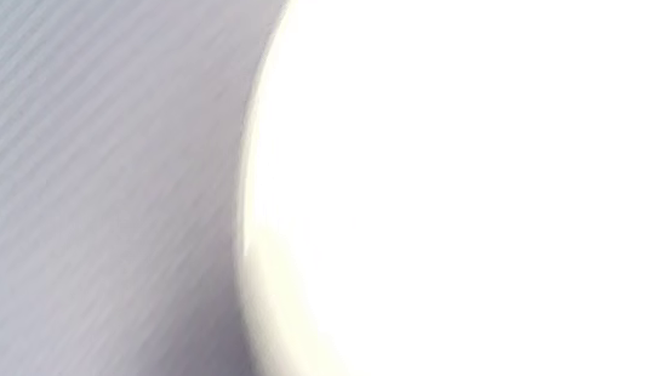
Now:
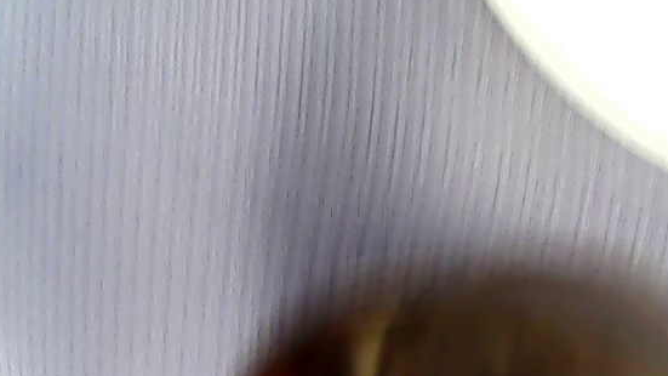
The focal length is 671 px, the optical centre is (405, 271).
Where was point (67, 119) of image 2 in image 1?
out of view
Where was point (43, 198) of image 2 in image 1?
out of view
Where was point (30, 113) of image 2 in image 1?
out of view
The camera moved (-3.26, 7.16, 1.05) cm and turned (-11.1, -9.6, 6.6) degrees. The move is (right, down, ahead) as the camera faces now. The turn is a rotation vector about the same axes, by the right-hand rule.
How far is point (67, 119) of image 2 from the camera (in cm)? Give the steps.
In image 1: out of view, so can't triangulate
Depth by eye ≈ 21.5 cm
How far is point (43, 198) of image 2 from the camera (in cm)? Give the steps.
In image 1: out of view, so can't triangulate
Depth by eye ≈ 22.5 cm
